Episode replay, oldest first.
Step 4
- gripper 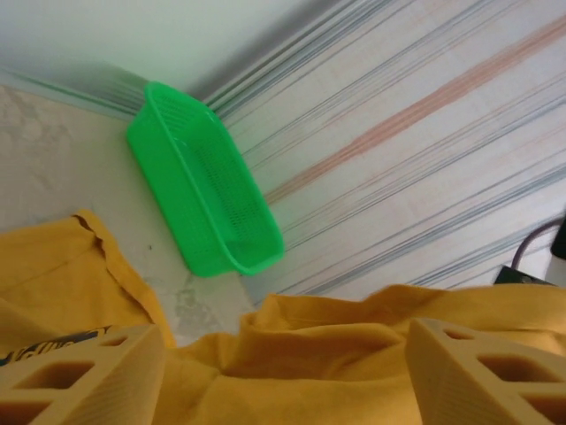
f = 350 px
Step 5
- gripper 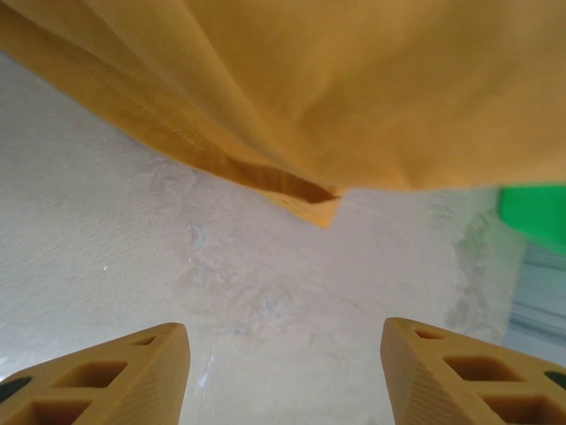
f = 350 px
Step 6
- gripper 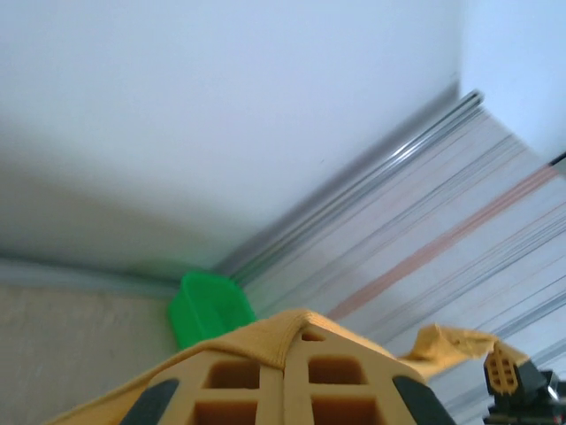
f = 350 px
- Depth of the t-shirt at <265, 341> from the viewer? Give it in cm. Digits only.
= 8
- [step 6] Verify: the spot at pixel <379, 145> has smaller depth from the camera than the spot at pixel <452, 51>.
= No.
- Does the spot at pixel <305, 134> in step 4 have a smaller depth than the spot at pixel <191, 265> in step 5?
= No.
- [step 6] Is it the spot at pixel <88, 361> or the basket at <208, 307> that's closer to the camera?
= spot at pixel <88, 361>
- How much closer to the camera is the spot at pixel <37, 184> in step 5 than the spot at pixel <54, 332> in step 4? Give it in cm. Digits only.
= 17
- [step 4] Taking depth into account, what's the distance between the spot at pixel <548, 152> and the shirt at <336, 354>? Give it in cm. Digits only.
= 67
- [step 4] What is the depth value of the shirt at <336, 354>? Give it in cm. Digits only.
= 16
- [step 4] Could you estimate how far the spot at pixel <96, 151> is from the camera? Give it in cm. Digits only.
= 53
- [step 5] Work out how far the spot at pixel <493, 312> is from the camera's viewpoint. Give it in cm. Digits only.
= 49
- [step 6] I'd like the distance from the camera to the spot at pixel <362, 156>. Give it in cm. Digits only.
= 99
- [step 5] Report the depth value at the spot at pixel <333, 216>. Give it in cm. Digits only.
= 26
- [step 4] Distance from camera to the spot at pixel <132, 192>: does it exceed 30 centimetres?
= Yes.
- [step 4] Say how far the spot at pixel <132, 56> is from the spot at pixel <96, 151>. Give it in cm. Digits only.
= 22
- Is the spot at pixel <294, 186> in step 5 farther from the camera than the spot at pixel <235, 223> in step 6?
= No.
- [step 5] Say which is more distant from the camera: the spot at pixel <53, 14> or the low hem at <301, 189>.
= low hem at <301, 189>
